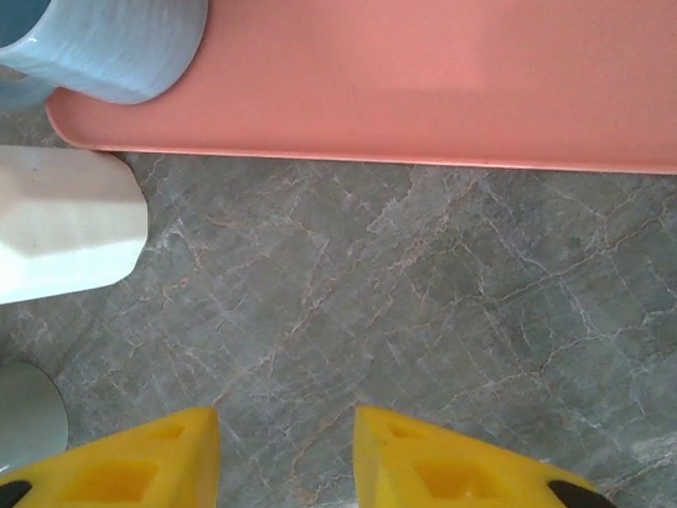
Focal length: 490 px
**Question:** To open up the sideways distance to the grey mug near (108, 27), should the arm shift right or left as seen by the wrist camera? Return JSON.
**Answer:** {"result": "right"}

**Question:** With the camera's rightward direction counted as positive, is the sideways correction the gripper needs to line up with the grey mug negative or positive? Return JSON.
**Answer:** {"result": "negative"}

